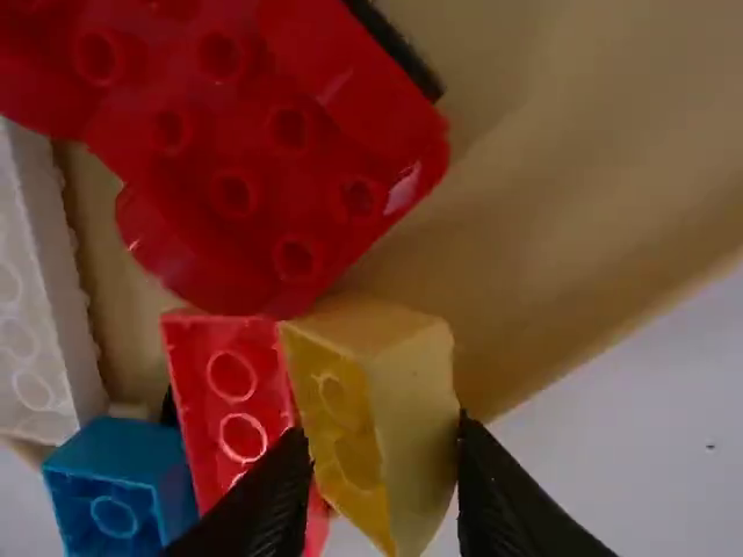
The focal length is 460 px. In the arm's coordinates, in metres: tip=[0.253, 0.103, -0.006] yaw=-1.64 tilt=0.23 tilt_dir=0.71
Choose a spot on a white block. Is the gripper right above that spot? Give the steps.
White block: pixel (35, 337)
Where the gripper would land: (383, 447)
Gap right in the picture ≈ -0.091 m
Gap up in the picture ≈ 0.015 m
Picture right, in the arm's axes = (cos(yaw), sin(yaw)) = (cos(-1.64), sin(-1.64)) = (-0.069, -0.998)
Picture up, in the arm's axes = (-sin(yaw), cos(yaw)) = (0.998, -0.069)
Move = gap right * picture right + gap up * picture up = -0.091 * (-0.069, -0.998) + 0.015 * (0.998, -0.069) = (0.021, 0.090) m
Target = tip + move = (0.253, 0.103) + (0.021, 0.090) = (0.274, 0.193) m
Distance to move = sqrt(0.021^2 + 0.090^2) = 0.092 m
Lined up (within 0.02 m)? 0.092 >= 0.02, so no
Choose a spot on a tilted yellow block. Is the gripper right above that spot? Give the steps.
Tilted yellow block: pixel (418, 418)
Where the gripper would land: (383, 447)
Gap right in the picture ≈ 0.008 m
Gap up in the picture ≈ 0.013 m
Picture right, in the arm's axes = (cos(yaw), sin(yaw)) = (cos(-1.64), sin(-1.64)) = (-0.069, -0.998)
Picture up, in the arm's axes = (-sin(yaw), cos(yaw)) = (0.998, -0.069)
Move = gap right * picture right + gap up * picture up = 0.008 * (-0.069, -0.998) + 0.013 * (0.998, -0.069) = (0.012, -0.009) m
Target = tip + move = (0.253, 0.103) + (0.012, -0.009) = (0.265, 0.094) m
Distance to move = sqrt(0.012^2 + (-0.009)^2) = 0.015 m
Lined up (within 0.02 m)? 0.015 < 0.02, so yes
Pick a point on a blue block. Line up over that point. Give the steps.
Blue block: pixel (116, 477)
Where the gripper would land: (383, 447)
Gap right in the picture ≈ -0.061 m
Gap up in the picture ≈ -0.012 m
Picture right, in the arm's axes = (cos(yaw), sin(yaw)) = (cos(-1.64), sin(-1.64)) = (-0.069, -0.998)
Picture up, in the arm's axes = (-sin(yaw), cos(yaw)) = (0.998, -0.069)
Move = gap right * picture right + gap up * picture up = -0.061 * (-0.069, -0.998) + (-0.012) * (0.998, -0.069) = (-0.008, 0.062) m
Target = tip + move = (0.253, 0.103) + (-0.008, 0.062) = (0.245, 0.165) m
Distance to move = sqrt((-0.008)^2 + 0.062^2) = 0.063 m
Lined up before moving (within 0.02 m)? 0.063 >= 0.02, so no
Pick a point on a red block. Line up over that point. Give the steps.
Red block: pixel (231, 405)
Where the gripper would land: (383, 447)
Gap right in the picture ≈ -0.034 m
Gap up in the picture ≈ 0.006 m
Picture right, in the arm's axes = (cos(yaw), sin(yaw)) = (cos(-1.64), sin(-1.64)) = (-0.069, -0.998)
Picture up, in the arm's axes = (-sin(yaw), cos(yaw)) = (0.998, -0.069)
Move = gap right * picture right + gap up * picture up = -0.034 * (-0.069, -0.998) + 0.006 * (0.998, -0.069) = (0.008, 0.034) m
Target = tip + move = (0.253, 0.103) + (0.008, 0.034) = (0.261, 0.137) m
Distance to move = sqrt(0.008^2 + 0.034^2) = 0.035 m
Lined up before moving (within 0.02 m)? 0.035 >= 0.02, so no
